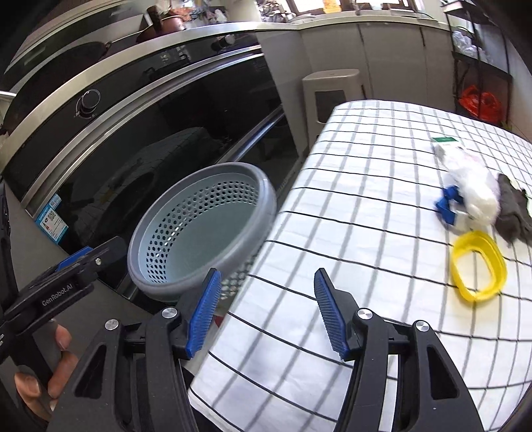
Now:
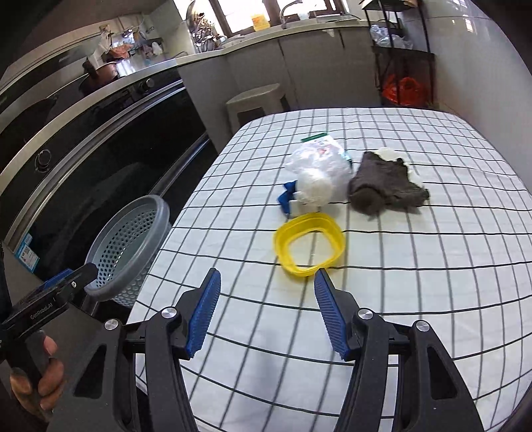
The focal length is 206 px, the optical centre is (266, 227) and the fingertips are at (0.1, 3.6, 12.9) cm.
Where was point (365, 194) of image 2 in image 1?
[513, 221]
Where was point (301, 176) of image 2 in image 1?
[471, 187]
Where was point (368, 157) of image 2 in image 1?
[504, 180]
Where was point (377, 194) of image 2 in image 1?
[518, 224]
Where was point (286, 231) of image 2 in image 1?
[458, 248]
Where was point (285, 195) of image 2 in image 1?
[444, 201]
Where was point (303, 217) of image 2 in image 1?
[470, 234]
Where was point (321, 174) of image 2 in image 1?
[490, 191]
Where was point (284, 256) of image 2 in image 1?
[457, 277]
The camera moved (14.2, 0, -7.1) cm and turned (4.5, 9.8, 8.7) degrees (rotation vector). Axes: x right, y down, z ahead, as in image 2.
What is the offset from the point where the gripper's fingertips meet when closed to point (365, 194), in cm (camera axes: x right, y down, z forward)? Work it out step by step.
Same point in image 1: (513, 221)
Lens distortion: too large to triangulate
Depth by eye ≈ 21.3 cm
Right of the camera ≈ 11.3 cm
Down from the camera ≈ -3.7 cm
From the fingertips = (right, down, depth) − fingertips = (11.3, -3.7, 21.3) − (0.1, 3.6, 12.9) = (11.2, -7.3, 8.4) cm
Would the fingertips close on that exact spot? no
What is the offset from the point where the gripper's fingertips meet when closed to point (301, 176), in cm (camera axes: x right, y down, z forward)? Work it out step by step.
Same point in image 1: (471, 187)
Lens distortion: too large to triangulate
Depth by eye ≈ 23.9 cm
Right of the camera ≈ 4.1 cm
Down from the camera ≈ -6.1 cm
From the fingertips = (right, down, depth) − fingertips = (4.1, -6.1, 23.9) − (0.1, 3.6, 12.9) = (4.0, -9.7, 11.0) cm
Would the fingertips close on that exact spot? no
